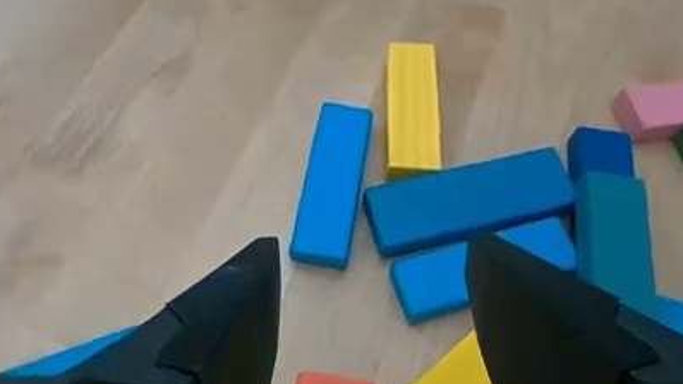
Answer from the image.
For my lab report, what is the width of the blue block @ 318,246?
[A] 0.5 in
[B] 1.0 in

B

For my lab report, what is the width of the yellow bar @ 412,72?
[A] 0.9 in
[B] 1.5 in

A

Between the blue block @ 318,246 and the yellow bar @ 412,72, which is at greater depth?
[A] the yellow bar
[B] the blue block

A

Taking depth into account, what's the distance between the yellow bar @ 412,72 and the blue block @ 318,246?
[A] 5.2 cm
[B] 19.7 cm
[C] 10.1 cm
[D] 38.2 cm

C

